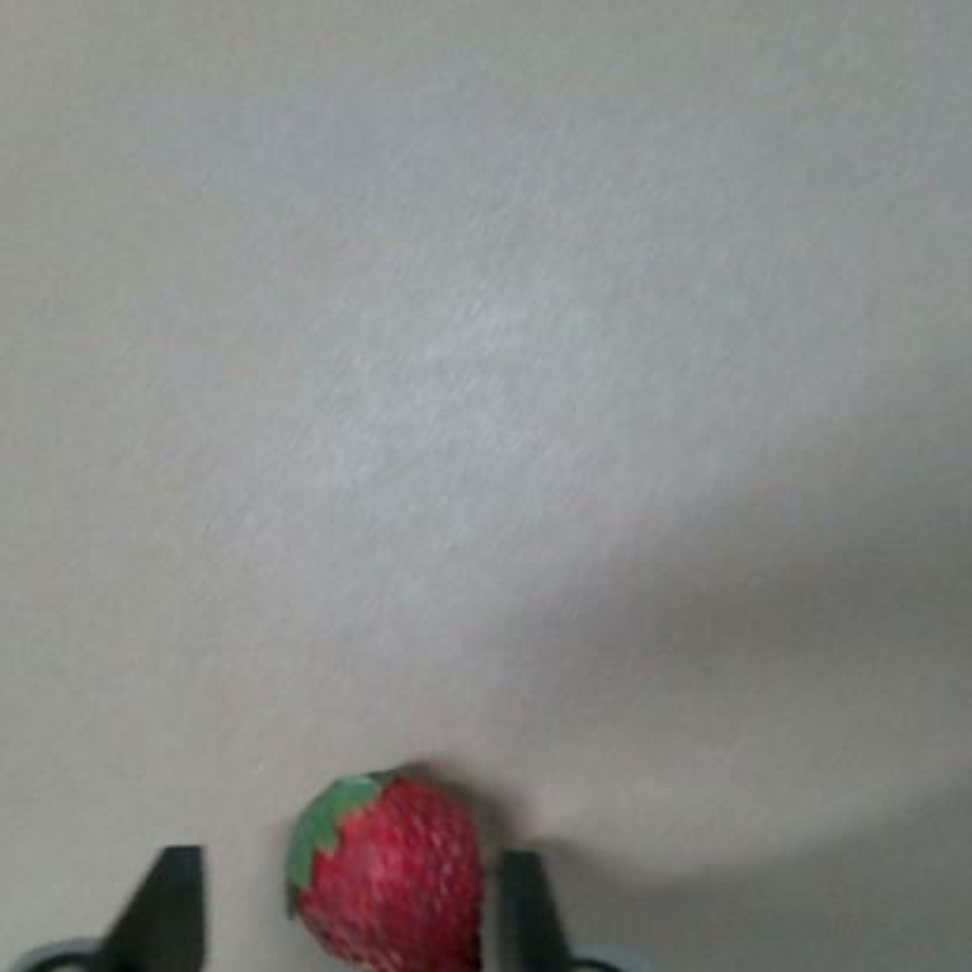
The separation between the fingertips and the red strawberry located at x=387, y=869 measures 0.020 m.
